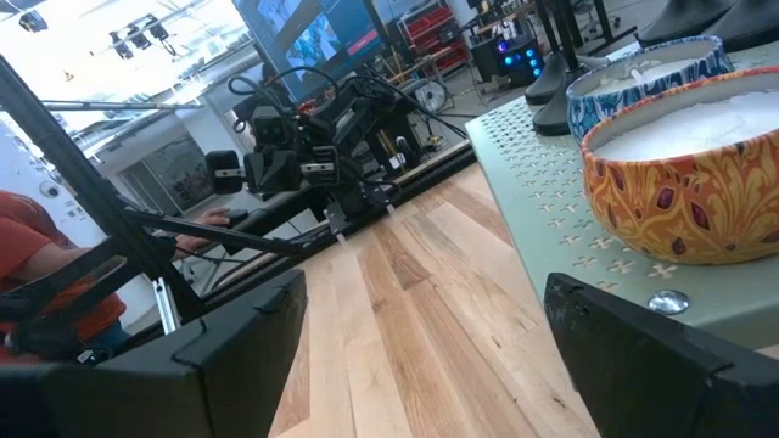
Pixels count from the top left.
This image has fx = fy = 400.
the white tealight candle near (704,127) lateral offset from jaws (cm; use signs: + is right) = +8.2
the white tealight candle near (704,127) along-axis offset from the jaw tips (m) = 0.022
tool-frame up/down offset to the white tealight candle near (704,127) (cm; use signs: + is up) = +4.1
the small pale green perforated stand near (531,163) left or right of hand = right
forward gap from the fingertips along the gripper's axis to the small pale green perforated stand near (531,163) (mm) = 131
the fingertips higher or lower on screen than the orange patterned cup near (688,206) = lower
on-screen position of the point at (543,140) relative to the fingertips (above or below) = above
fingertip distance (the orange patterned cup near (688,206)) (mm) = 70
